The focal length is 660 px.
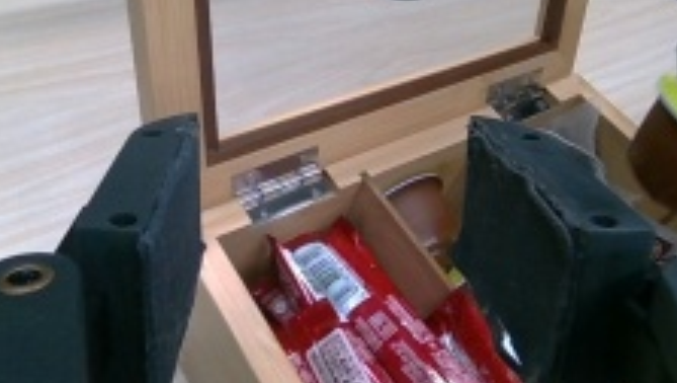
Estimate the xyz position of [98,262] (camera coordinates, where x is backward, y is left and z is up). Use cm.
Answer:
(-7.4, 2.8, -0.8)

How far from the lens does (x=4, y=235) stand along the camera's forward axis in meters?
0.286

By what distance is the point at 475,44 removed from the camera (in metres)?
0.301

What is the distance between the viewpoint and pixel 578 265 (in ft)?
0.251

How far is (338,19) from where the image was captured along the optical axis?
0.244m

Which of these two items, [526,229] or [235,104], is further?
[235,104]

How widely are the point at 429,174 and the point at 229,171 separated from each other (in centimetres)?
9.6

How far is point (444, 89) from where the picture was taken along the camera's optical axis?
0.949 ft

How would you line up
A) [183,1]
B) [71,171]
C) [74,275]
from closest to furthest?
[74,275]
[183,1]
[71,171]

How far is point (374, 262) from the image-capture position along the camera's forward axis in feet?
0.842

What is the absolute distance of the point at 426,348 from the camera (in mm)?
229

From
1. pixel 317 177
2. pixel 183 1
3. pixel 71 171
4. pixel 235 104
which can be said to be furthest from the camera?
pixel 71 171

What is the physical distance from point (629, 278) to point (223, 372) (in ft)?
0.578

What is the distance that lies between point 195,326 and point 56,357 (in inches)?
7.42

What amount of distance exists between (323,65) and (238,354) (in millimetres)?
110

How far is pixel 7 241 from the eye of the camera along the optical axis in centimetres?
28.5

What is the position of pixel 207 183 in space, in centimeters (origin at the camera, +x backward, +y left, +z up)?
(-23.2, 4.7, 0.3)

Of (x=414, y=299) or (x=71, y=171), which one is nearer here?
(x=414, y=299)

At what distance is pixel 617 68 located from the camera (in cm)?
49.5

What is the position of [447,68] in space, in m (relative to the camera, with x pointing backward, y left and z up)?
(-0.295, -0.048, 0.055)

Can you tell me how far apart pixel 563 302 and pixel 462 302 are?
0.523 ft

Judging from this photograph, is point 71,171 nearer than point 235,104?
No

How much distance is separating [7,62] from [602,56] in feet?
1.350
